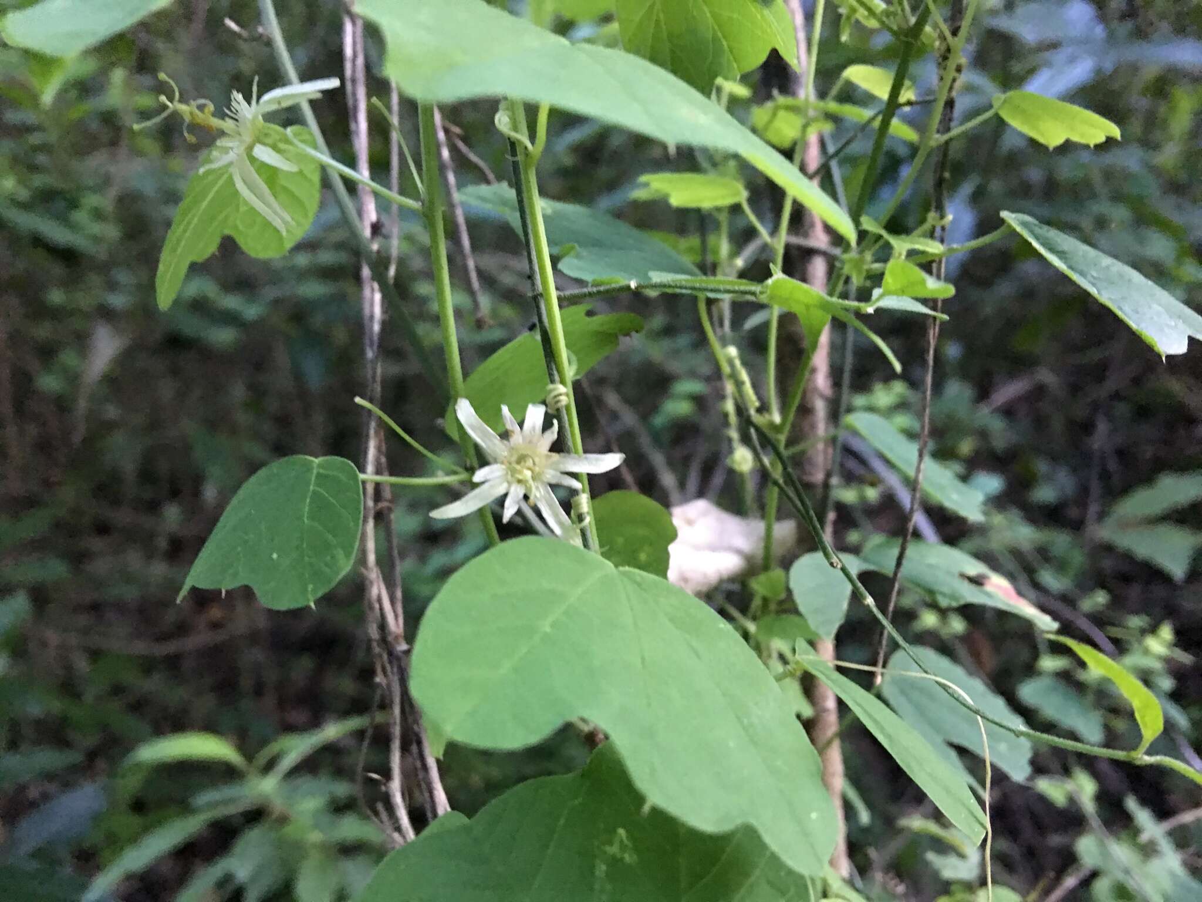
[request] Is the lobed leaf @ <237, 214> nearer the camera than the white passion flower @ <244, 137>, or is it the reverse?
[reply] the white passion flower
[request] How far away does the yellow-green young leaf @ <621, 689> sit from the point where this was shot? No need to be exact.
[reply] 119 mm
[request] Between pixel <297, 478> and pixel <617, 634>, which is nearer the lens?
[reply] pixel <617, 634>
